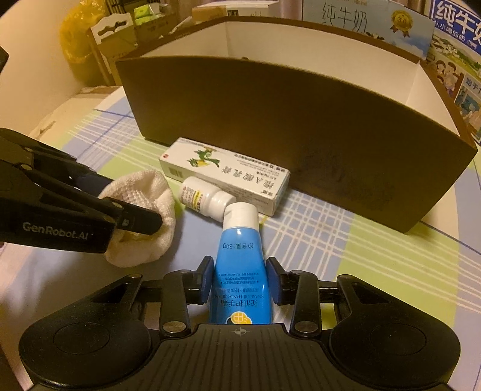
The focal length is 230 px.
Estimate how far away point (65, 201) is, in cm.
7.6
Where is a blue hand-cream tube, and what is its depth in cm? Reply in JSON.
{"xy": [239, 294], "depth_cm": 12.3}
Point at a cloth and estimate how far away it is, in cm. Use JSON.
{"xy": [146, 189], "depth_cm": 17.0}
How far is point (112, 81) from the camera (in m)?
1.028
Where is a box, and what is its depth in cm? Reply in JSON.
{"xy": [256, 182], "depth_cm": 19.0}
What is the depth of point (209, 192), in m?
0.186
